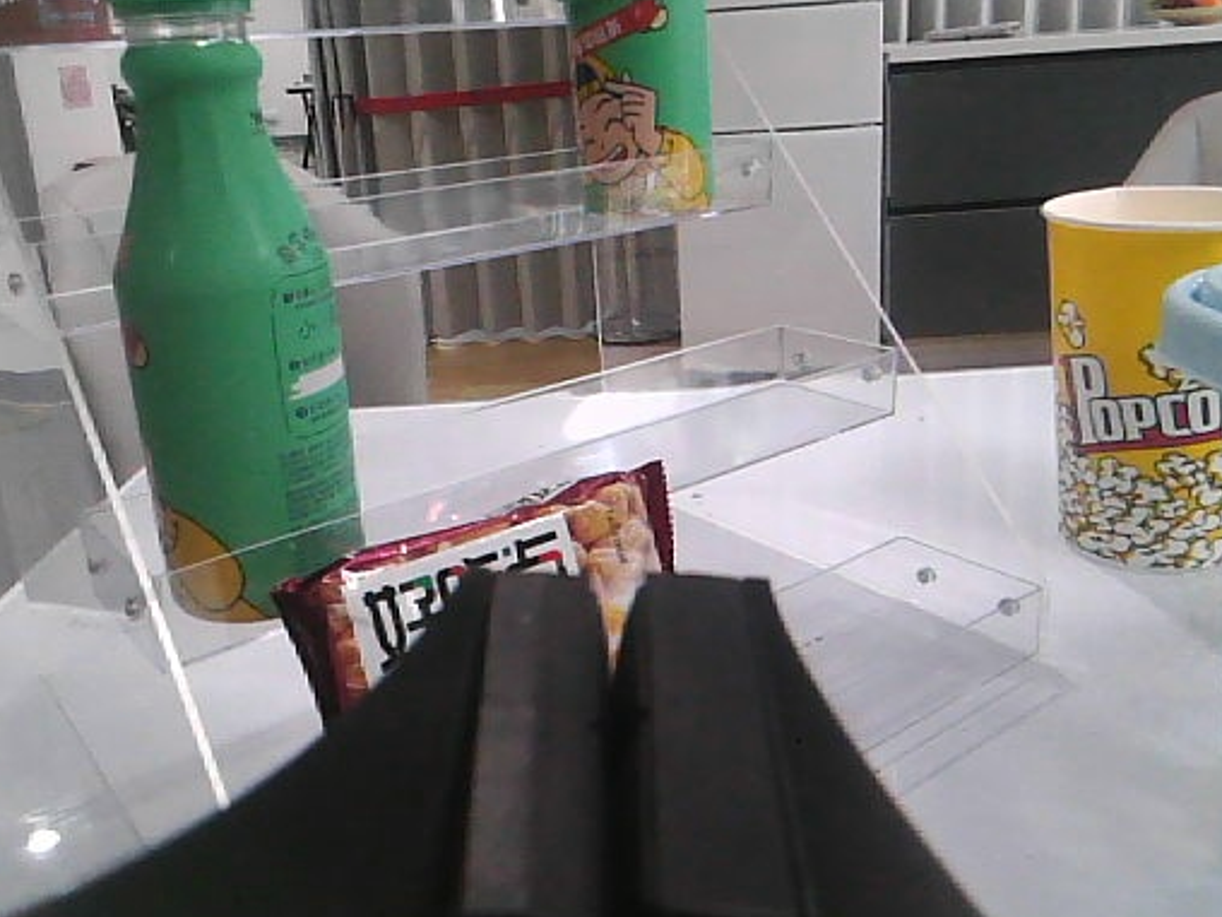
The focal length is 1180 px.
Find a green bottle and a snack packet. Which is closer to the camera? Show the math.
Green bottle: at (222, 275), depth ≈ 35.3 cm
Snack packet: at (602, 528), depth ≈ 40.2 cm
Compare the depths: 35.3 < 40.2
Closer to the camera: green bottle
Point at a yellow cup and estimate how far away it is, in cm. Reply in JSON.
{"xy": [1141, 429], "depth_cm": 56.9}
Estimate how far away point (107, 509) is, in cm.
36.7
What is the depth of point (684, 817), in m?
0.077
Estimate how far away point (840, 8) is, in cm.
321.7
